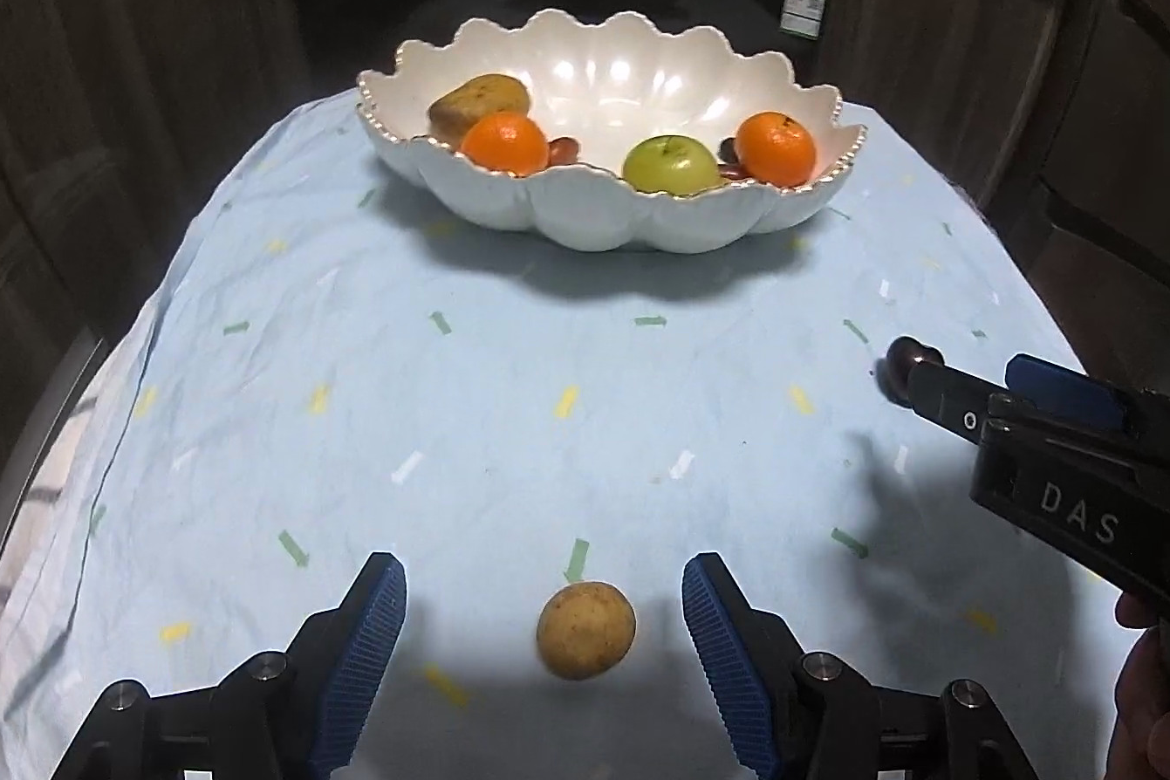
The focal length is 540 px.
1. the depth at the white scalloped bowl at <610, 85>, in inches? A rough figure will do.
Maybe 13 in.
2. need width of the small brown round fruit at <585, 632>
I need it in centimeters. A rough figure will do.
About 3 cm, judging by the image.
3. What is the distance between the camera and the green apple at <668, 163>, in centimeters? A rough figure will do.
22 cm.
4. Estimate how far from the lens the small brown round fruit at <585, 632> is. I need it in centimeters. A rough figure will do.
It's 13 cm away.
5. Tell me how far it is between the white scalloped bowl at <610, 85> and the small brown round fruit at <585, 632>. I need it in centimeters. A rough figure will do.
Best guess: 37 cm.
